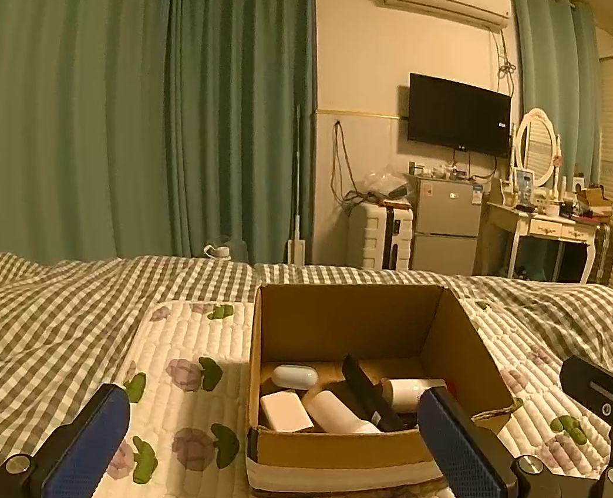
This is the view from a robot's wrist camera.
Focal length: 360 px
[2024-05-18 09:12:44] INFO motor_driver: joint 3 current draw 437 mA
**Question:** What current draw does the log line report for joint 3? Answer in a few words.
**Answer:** 437 mA

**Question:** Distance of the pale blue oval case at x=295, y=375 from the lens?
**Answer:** The camera is 1.2 feet from the pale blue oval case at x=295, y=375.

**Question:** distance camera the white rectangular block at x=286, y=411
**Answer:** I'd estimate 1.1 feet.

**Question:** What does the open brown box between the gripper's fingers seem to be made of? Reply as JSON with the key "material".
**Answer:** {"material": "cardboard"}

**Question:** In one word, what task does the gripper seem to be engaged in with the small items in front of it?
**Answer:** Picking

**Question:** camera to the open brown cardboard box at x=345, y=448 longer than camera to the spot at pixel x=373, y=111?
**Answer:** No.

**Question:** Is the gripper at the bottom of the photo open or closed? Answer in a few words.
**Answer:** It is open

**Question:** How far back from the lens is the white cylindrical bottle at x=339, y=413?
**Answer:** I'd estimate 1.1 feet.

